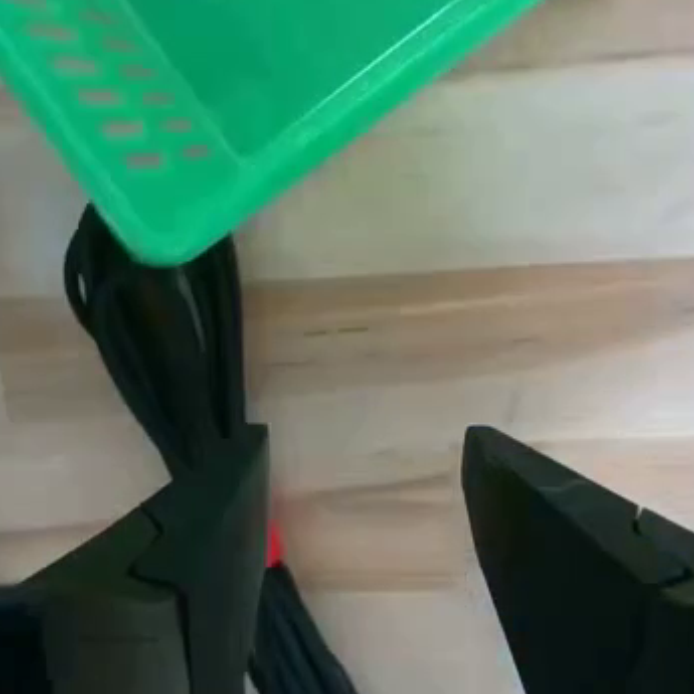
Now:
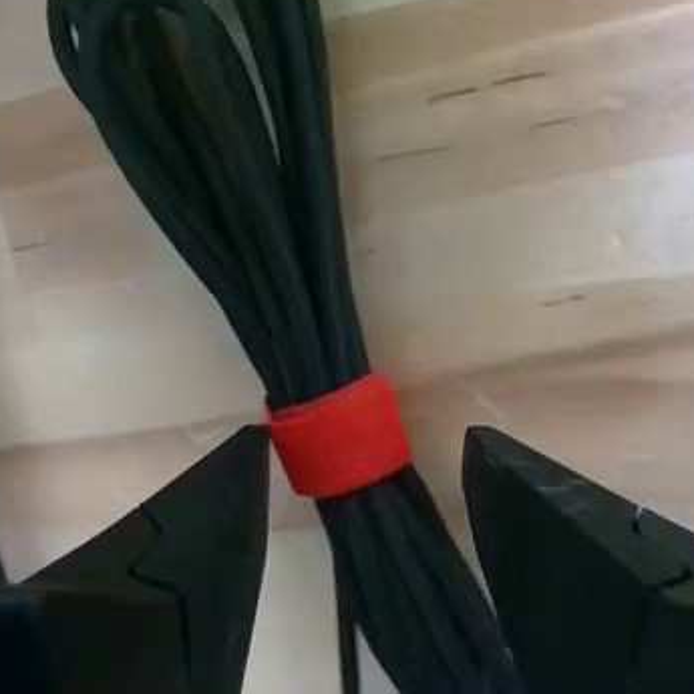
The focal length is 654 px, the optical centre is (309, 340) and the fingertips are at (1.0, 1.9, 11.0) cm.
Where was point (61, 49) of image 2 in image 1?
[70, 288]
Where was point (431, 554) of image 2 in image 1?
[304, 634]
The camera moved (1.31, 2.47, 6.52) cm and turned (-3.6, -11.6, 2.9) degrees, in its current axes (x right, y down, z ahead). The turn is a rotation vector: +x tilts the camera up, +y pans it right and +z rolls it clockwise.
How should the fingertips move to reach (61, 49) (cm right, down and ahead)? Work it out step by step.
Match in image 1: (70, 288)
Lens distortion: small
With the camera's turn undone = (70, 288) rotated by (3.6, 11.6, -2.9) degrees = (207, 258)
Disparity in y = 258 − 49 = 209 px
Pixels from centre = 258 − 340 = -82 px
Depth = (focal length × move down − pixels from centre × move ahead) ÷ disparity = (654 × 2.47 − (-82) × 6.52) ÷ 209 = (1615.38 − (-534.64)) ÷ 209 = 2150.02 ÷ 209 = 10.3 cm
Right of the camera = (x − centre x) × depth ÷ focal length = (61 − 309) × 10.3 ÷ 654 = -3.9 cm
Down from the camera = (y − centre y) × depth ÷ focal length = (49 − 340) × 10.3 ÷ 654 = -4.6 cm
Offset = (right, down, depth) − fingertips = (-3.9, -4.6, 10.3) − (1.0, 1.9, 11.0) = (-4.9, -6.5, -0.7) cm
Between the fingers? no
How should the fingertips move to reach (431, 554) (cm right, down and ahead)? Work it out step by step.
Match in image 1: (304, 634)
Lens distortion: too large to triangulate
Estimated depth ≈ 10.7 cm
Right of the camera = (x − centre x) × depth ÷ focal length = (431 − 309) × 10.7 ÷ 654 = 2.0 cm
Down from the camera = (y − centre y) × depth ÷ focal length = (554 − 340) × 10.7 ÷ 654 = 3.5 cm
Offset = (right, down, depth) − fingertips = (2.0, 3.5, 10.7) − (1.0, 1.9, 11.0) = (1.0, 1.6, -0.3) cm
Between the fingers? maybe
